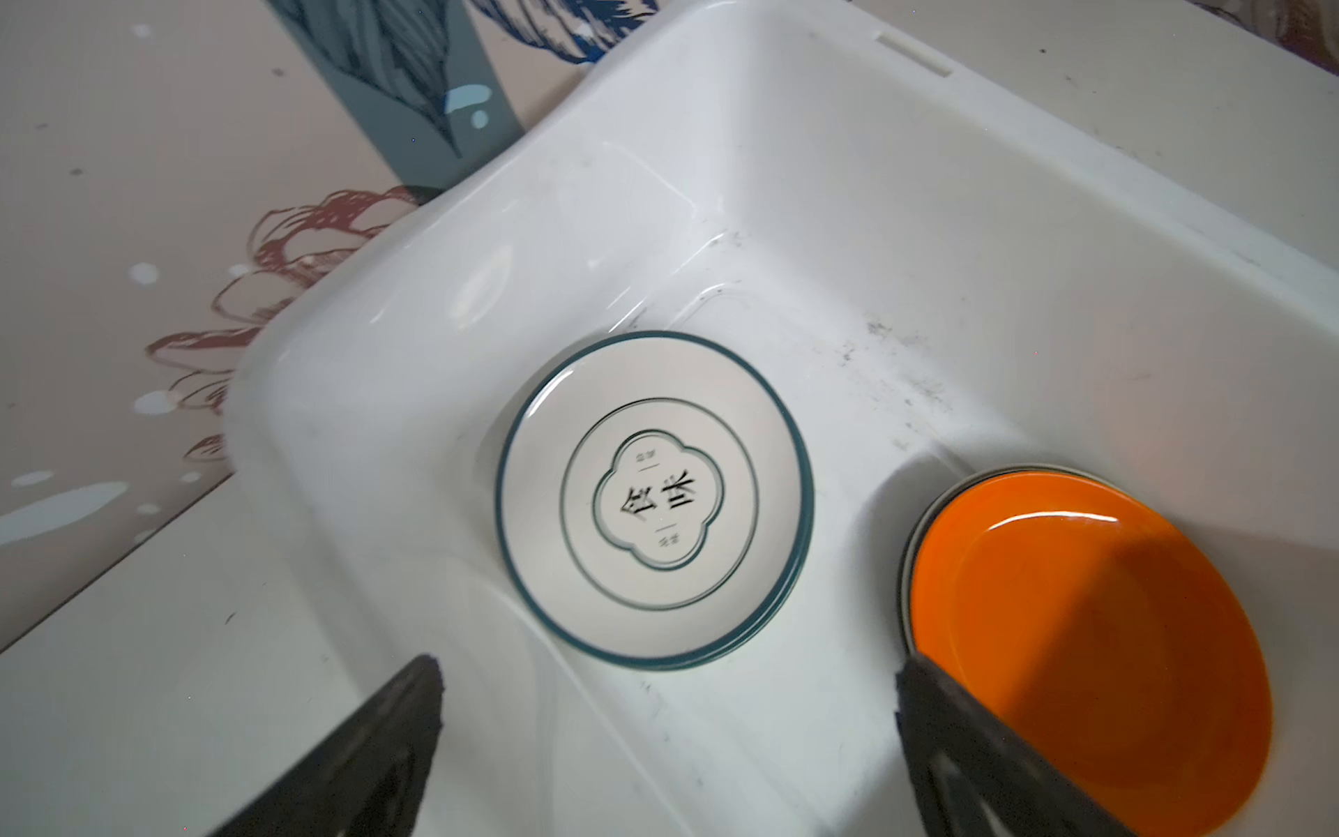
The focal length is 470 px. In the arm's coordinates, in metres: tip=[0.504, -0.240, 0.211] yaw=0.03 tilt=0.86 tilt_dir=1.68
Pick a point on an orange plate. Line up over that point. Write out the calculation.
Orange plate: at (1087, 637)
Going straight down, the gripper lands at: (691, 638)
Offset right in the image: about 0.209 m
Offset up in the image: about -0.002 m
Image right, in the arm's axes = (cos(yaw), sin(yaw)) = (cos(0.03), sin(0.03)) = (1.000, 0.030)
Image up, in the arm's axes = (-sin(yaw), cos(yaw)) = (-0.030, 1.000)
Move = offset right * image right + offset up * image up = 0.209 * (1.000, 0.030) + (-0.002) * (-0.030, 1.000) = (0.209, 0.004) m
Target = tip + move = (0.504, -0.240) + (0.209, 0.004) = (0.713, -0.236) m
Distance to move = sqrt(0.209^2 + 0.004^2) = 0.209 m
Lined up to begin with (within 0.02 m)? 0.209 >= 0.02, so no
